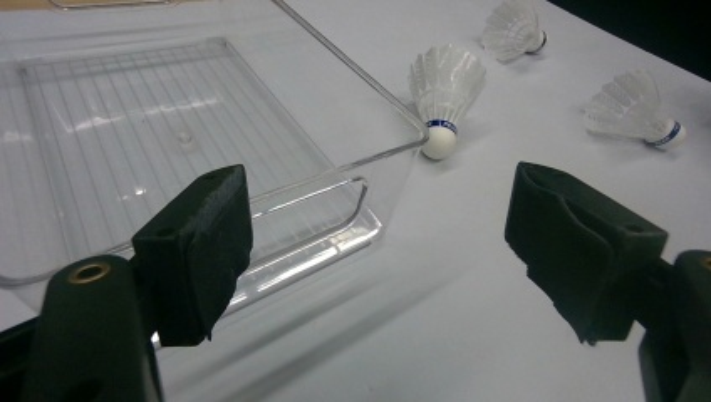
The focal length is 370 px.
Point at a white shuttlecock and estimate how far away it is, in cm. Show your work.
Position in the image: (448, 71)
Edge pixels: (409, 86), (466, 112)
Apparent span = √((466 - 409)² + (112 - 86)²) = 63 px
True span ≈ 5.0 cm
Distance = focal length · true span / apparent span = 370 · 5.0 / 63 = 29.4 cm
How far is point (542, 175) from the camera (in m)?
0.093
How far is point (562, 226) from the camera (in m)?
0.082
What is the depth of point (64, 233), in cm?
18.4
